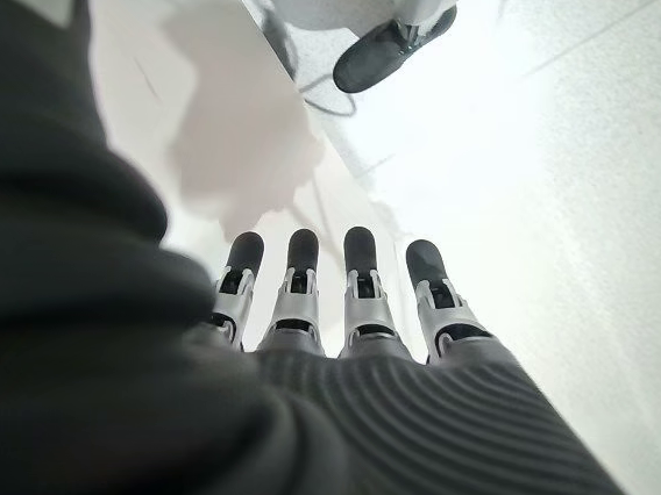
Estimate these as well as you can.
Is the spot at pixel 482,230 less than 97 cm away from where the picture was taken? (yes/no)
yes
